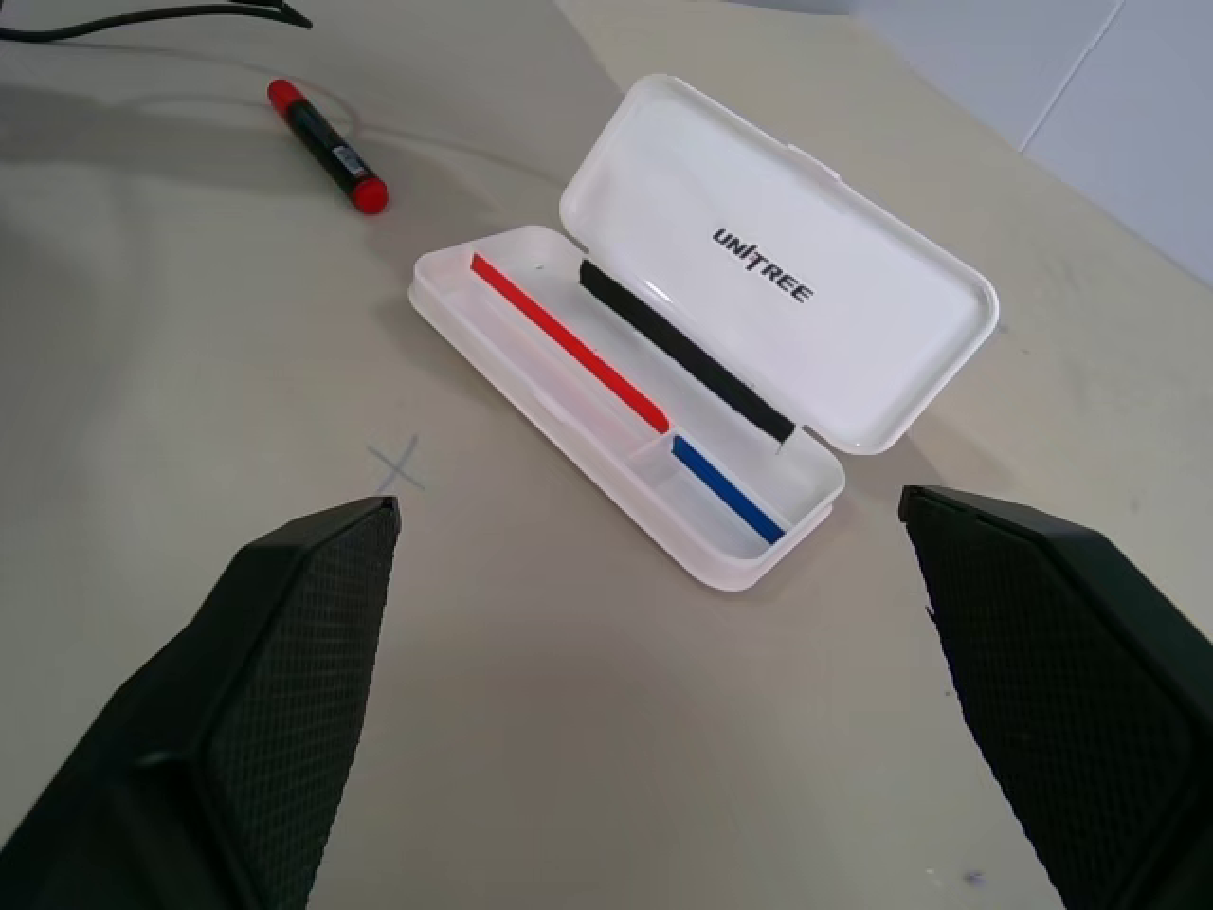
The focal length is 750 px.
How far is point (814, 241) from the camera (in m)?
0.275
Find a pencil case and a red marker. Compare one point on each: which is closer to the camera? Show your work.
Pencil case: pixel (743, 323), depth ≈ 29.1 cm
Red marker: pixel (323, 141), depth ≈ 37.5 cm
Comparison: 29.1 < 37.5
Answer: pencil case
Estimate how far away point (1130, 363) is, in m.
0.507
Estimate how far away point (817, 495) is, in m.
0.307
